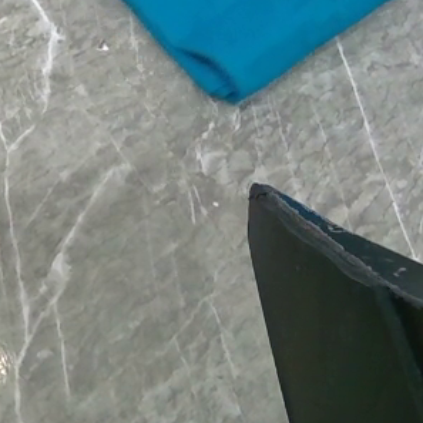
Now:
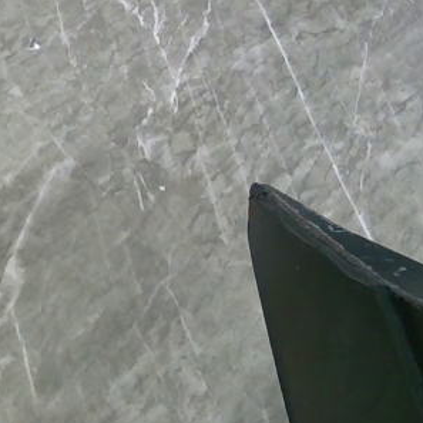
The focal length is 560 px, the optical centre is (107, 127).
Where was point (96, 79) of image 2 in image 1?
[160, 86]
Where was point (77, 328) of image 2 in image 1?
[117, 332]
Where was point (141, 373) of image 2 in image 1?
[176, 387]
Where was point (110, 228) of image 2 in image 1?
[159, 237]
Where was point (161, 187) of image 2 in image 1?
[215, 202]
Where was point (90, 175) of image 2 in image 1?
[145, 182]
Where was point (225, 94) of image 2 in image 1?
[289, 117]
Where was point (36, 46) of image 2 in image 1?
[105, 47]
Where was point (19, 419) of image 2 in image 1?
[50, 414]
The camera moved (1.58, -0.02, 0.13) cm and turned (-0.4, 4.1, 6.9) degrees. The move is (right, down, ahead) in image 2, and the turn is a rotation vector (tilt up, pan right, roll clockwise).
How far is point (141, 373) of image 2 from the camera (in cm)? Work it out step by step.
Match in image 1: (176, 387)
Lens distortion: small
Without the rotation = (176, 387) rotated by (0.4, -4.1, -6.9) degrees = (166, 373)
Disparity in x = 166 - 141 = 25 px
Pixels from centre = 166 - 107 = 59 px
Depth = (focal length · move right - pixels from centre · move ahead) / disparity = (560 · 1.58 - 59 · 0.13) / 25 = (884.8 - 7.67) / 25 = 877.13 / 25 = 35.1 cm
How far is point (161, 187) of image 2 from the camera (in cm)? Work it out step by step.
Match in image 1: (215, 202)
Lens distortion: small
Without the rotation = (215, 202) rotated by (0.4, -4.1, -6.9) degrees = (182, 186)
Disparity in x = 182 - 161 = 21 px
Pixels from centre = 182 - 107 = 75 px
Depth = (focal length · move right - pixels from centre · move ahead) / disparity = (560 · 1.58 - 75 · 0.13) / 21 = (884.8 - 9.75) / 21 = 875.05 / 21 = 41.7 cm
